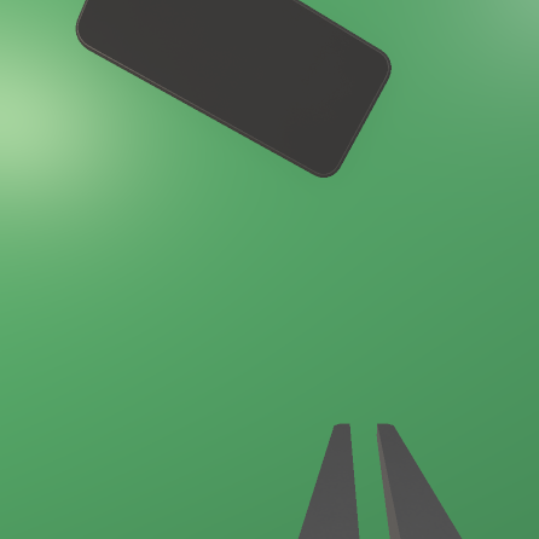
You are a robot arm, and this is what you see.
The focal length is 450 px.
1. Tell me the sideways distance I'd have to cover to line up with the phone.
A) right by 0.056 meters
B) left by 0.056 meters
B
2. to point at the point at x=297, y=144 how must the gripper move in left right and up down
A) right by 0.027 meters / down by 0.086 meters
B) left by 0.027 meters / down by 0.086 meters
C) right by 0.027 meters / up by 0.086 meters
D) left by 0.027 meters / up by 0.086 meters
D
3. What's the left-right separation from the fingertips to the point at x=76, y=241?
A) right by 0.148 meters
B) left by 0.148 meters
B
4. Estimate the straight-line distance from the gripper tips to the point at x=409, y=54.
A) 0.127 meters
B) 0.182 meters
C) 0.260 meters
B
5. What's the forward offset of the phone from the fingertips along the tool axis?
A) 0.111 meters
B) 0.054 meters
A
6. Ignoring left-right and up-down, how far ahead of the fingers along the tool axis is the point at x=297, y=144?
A) 0.111 meters
B) 0.215 meters
C) 0.418 meters
D) 0.057 meters
A
7. Is it an upward or downward move in the gripper's image to point at the phone?
A) down
B) up
B
